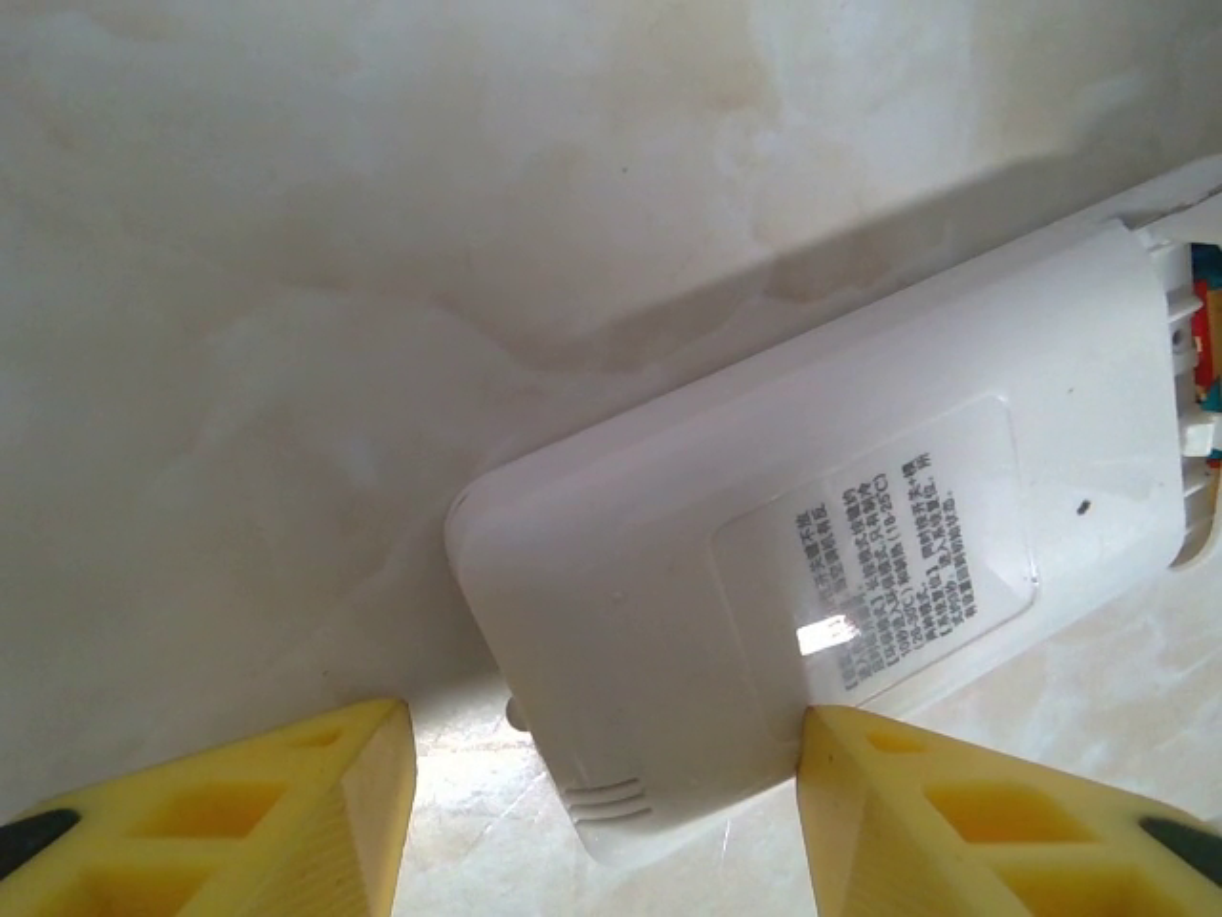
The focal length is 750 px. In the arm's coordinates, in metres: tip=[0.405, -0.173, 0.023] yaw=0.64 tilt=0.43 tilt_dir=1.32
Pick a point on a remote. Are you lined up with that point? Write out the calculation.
Remote: at (764, 574)
Spot straight below the gripper: (604, 739)
Error right in the image ≈ 0.015 m
Error up in the image ≈ 0.024 m
Image right, in the arm's axes = (cos(yaw), sin(yaw)) = (cos(0.64), sin(0.64)) = (0.802, 0.597)
Image up, in the arm's axes = (-sin(yaw), cos(yaw)) = (-0.597, 0.802)
Move = error right × image right + error up × image up = 0.015 × (0.802, 0.597) + 0.024 × (-0.597, 0.802) = (-0.002, 0.028) m
Target = tip + move = (0.405, -0.173) + (-0.002, 0.028) = (0.403, -0.145) m
Distance to move = √((-0.002)² + 0.028²) = 0.028 m
Lined up (within 0.02 m)? 0.028 ≥ 0.02, so no
